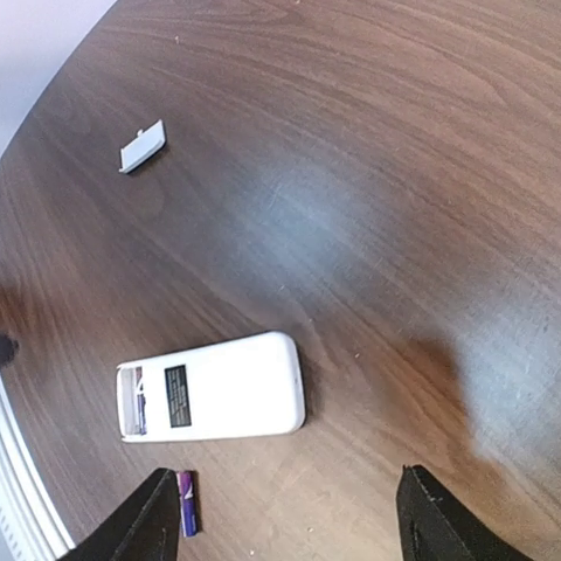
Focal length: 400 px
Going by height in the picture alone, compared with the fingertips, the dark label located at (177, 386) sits higher.
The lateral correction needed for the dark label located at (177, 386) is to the left.
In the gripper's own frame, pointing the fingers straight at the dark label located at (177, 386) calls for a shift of 2.5 in left and 2.4 in down.
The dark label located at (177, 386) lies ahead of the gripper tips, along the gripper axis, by 4.6 in.
